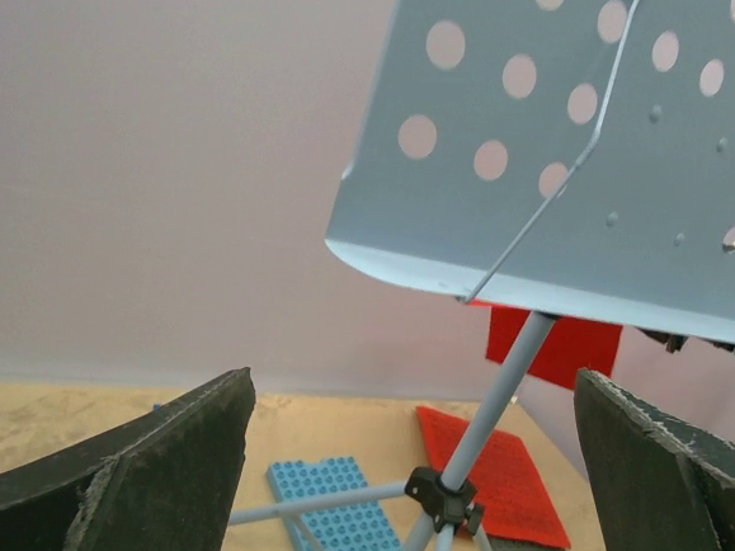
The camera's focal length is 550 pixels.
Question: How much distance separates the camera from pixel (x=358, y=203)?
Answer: Its depth is about 26.3 cm.

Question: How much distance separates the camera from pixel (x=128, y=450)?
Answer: Its depth is about 9.5 cm.

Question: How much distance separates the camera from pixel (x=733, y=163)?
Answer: Its depth is about 33.1 cm.

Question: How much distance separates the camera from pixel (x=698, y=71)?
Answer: Its depth is about 29.7 cm.

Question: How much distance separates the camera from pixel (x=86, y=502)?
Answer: Its depth is about 8.1 cm.

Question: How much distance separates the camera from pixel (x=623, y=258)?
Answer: Its depth is about 32.8 cm.

